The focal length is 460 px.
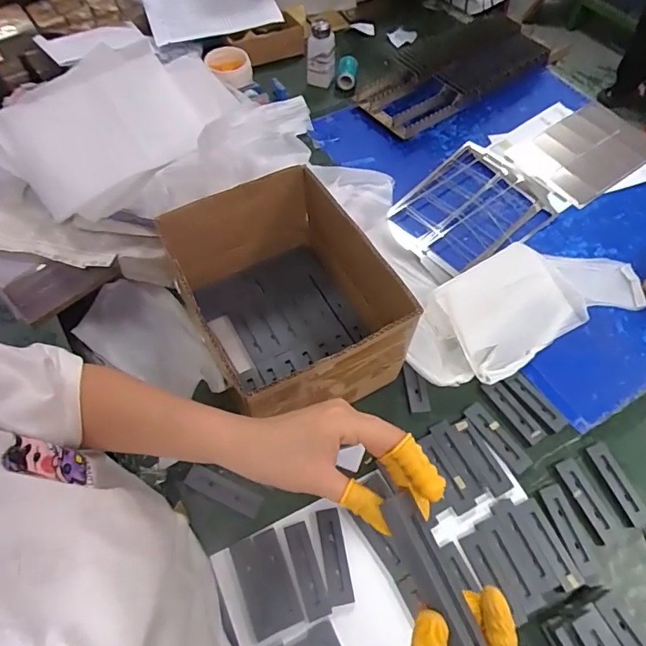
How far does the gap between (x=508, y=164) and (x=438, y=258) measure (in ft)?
0.935

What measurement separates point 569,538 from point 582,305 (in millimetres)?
367

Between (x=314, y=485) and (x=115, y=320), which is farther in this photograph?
(x=115, y=320)

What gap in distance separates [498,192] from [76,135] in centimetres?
74.5

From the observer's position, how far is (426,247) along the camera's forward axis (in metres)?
0.813

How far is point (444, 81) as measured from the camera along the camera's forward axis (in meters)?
0.982

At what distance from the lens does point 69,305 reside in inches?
29.35

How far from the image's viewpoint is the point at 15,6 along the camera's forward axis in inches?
36.87

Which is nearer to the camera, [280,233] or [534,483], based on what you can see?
[534,483]

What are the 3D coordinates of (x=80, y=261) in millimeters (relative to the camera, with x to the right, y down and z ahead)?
(-356, -90, 668)

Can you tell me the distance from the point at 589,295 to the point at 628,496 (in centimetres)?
31.9

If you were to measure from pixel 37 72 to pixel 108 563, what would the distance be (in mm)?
1073

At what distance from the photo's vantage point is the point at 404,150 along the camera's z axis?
3.131ft

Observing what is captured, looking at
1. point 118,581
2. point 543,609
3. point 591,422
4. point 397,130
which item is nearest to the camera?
point 118,581

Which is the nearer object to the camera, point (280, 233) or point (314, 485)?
point (314, 485)

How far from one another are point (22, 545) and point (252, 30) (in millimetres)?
1108

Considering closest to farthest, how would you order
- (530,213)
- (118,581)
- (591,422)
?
(118,581)
(591,422)
(530,213)

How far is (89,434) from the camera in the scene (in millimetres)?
396

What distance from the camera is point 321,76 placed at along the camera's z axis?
1.027 m

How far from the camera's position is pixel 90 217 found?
68.7 centimetres

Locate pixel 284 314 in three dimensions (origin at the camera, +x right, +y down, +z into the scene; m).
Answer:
(-0.061, -0.014, 0.724)

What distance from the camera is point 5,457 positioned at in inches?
12.07

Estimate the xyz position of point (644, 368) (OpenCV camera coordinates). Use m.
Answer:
(0.503, 0.071, 0.713)
